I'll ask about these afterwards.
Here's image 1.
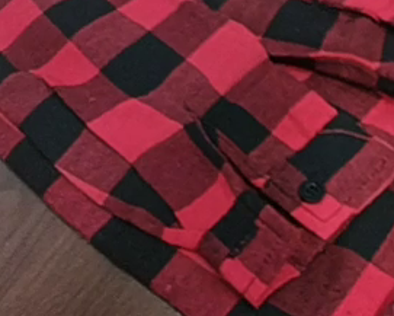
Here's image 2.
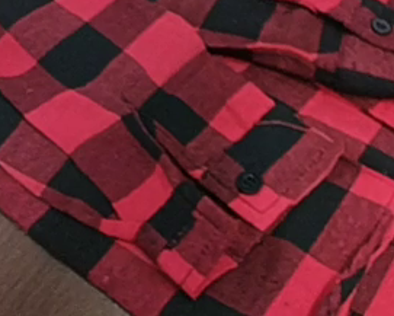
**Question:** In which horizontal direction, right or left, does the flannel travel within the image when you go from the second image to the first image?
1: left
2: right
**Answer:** 2

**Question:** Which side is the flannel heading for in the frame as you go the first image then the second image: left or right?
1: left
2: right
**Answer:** 1

